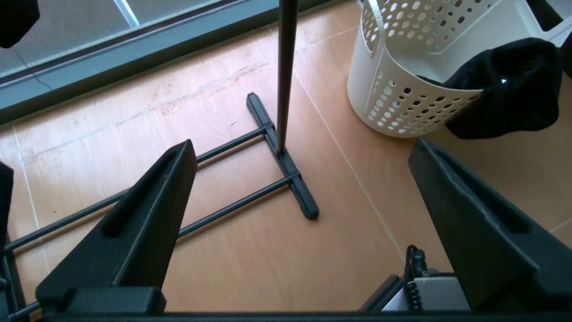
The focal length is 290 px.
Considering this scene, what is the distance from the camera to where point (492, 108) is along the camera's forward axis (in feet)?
1.965

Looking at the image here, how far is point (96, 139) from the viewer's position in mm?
808

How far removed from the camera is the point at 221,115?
0.844 m

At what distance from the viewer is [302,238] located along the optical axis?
2.472 ft

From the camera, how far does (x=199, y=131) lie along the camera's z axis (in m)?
0.826

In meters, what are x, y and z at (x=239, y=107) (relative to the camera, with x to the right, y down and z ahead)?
(-0.130, -0.160, 0.857)

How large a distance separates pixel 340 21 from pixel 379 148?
48.0cm

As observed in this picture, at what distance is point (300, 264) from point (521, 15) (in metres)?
0.817

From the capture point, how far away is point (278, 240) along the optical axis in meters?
0.749

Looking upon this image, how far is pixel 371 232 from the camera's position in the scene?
30.12 inches

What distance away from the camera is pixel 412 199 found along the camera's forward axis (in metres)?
0.779

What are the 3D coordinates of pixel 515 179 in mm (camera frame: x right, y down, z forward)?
(689, 51, 849)

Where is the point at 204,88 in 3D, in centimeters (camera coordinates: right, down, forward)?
(-23.7, -22.0, 87.3)

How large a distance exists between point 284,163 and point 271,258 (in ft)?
0.829

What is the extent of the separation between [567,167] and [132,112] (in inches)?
51.26

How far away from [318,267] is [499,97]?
0.547 meters

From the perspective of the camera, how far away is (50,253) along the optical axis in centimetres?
70.3

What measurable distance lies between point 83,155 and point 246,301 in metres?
0.588
